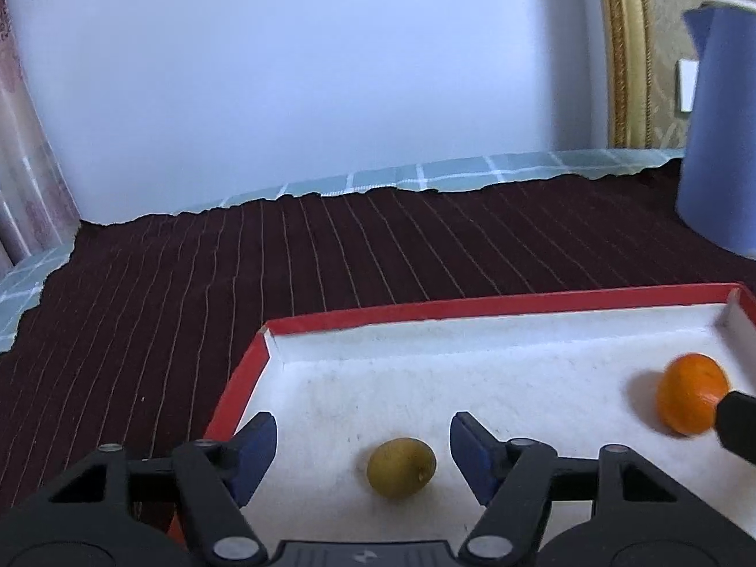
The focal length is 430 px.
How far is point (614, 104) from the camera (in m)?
0.523
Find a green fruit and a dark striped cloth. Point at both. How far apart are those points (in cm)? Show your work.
Green fruit: at (402, 466), depth ≈ 17.4 cm
Dark striped cloth: at (129, 348), depth ≈ 31.6 cm
Offset in the image plane ≈ 21.2 cm
Depth offset = 31.6 - 17.4 = 14.2 cm
Total distance = √(offset in the image plane² + depth offset²) = √(21.2² + 14.2²) = 25.5 cm
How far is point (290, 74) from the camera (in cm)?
67.3
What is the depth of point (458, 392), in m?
0.227
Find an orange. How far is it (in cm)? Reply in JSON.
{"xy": [693, 382], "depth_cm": 16.0}
